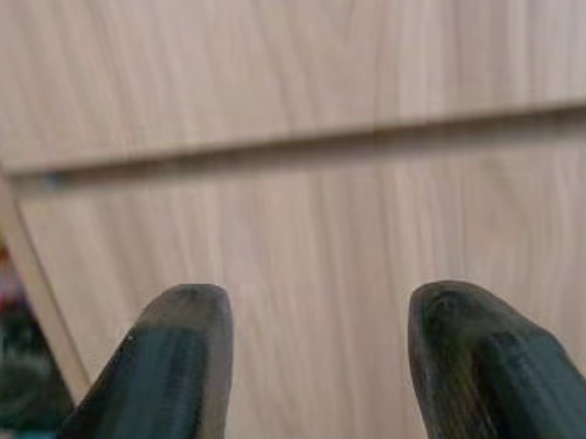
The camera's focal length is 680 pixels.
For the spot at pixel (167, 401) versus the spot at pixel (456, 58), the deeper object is the spot at pixel (456, 58).
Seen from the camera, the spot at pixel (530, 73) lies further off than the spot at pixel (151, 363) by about 28 centimetres.
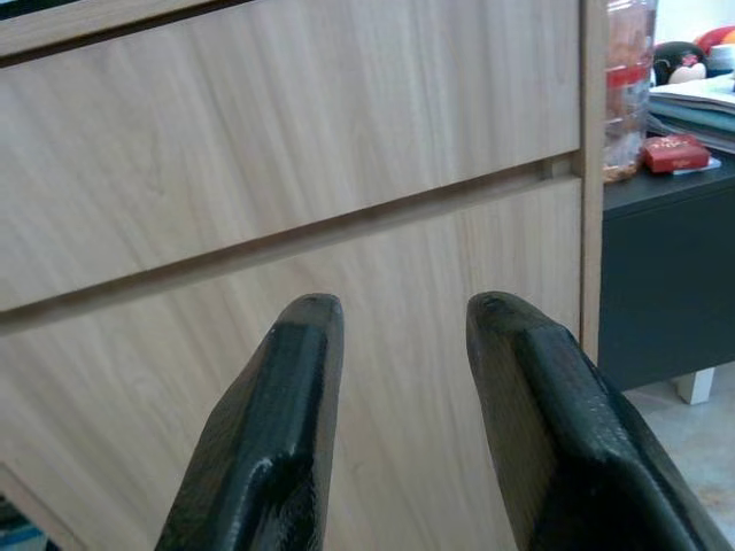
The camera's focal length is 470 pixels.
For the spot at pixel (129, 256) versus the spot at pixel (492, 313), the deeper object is the spot at pixel (129, 256).
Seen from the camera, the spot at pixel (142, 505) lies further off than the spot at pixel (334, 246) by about 10 centimetres.
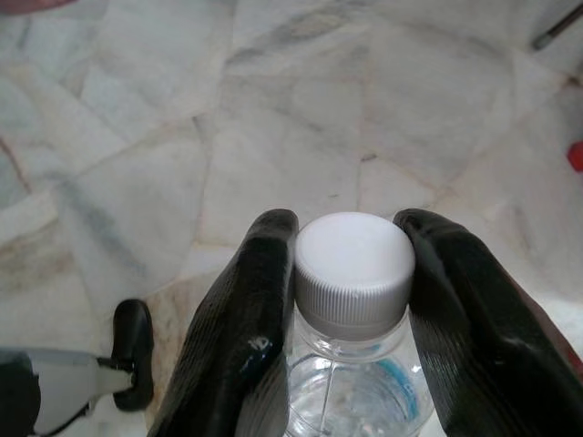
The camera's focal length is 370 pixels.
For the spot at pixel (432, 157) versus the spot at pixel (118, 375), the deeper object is the spot at pixel (432, 157).
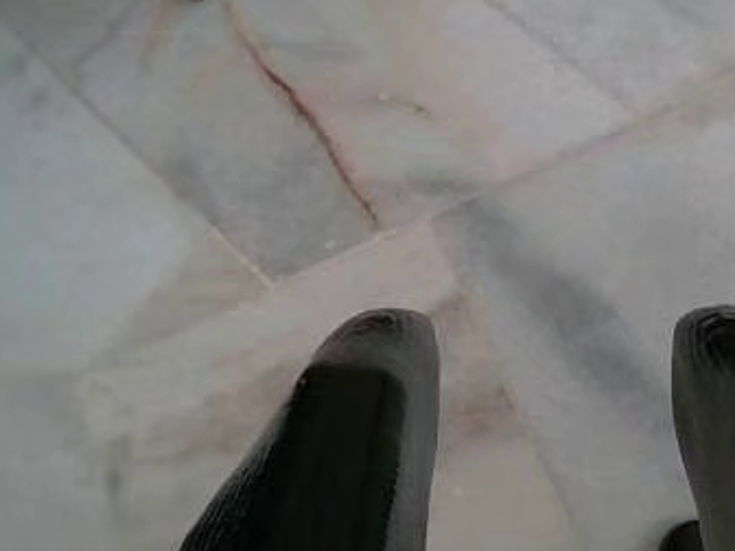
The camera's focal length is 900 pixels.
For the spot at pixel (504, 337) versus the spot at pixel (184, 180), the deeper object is the spot at pixel (184, 180).
